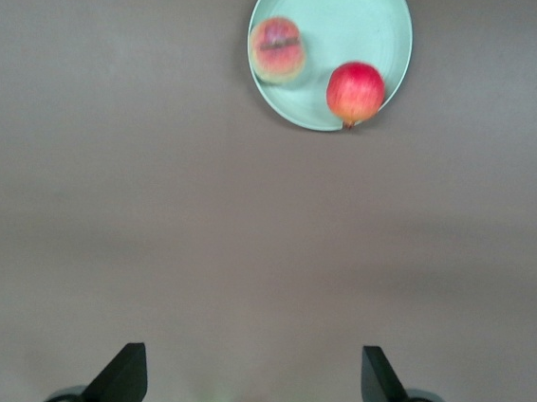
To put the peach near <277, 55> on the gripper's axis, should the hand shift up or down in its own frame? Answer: up
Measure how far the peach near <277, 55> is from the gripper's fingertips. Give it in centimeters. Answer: 42.6 centimeters
